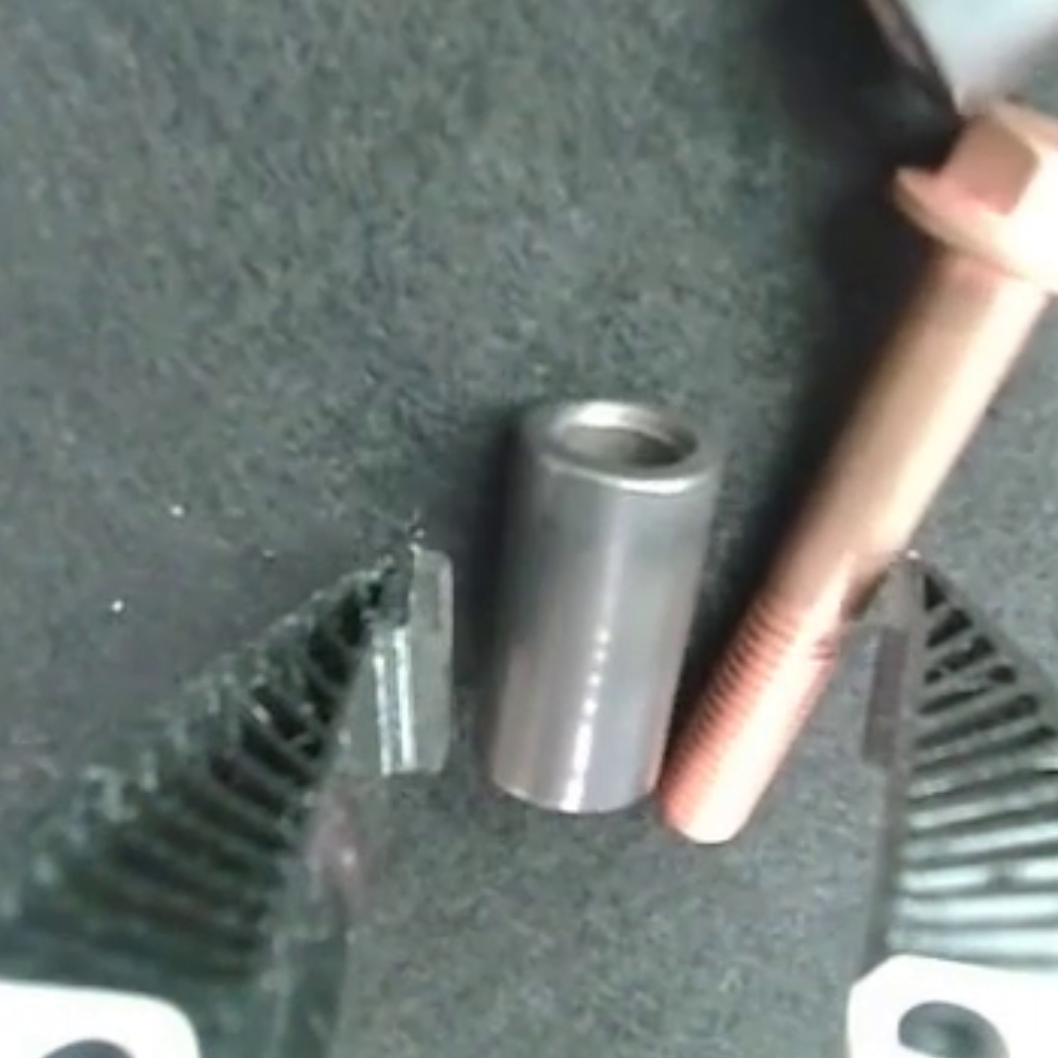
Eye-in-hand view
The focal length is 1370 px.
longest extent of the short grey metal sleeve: 41 mm
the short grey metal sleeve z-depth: 128 mm
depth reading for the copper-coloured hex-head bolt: 129 mm
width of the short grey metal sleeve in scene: 19 mm
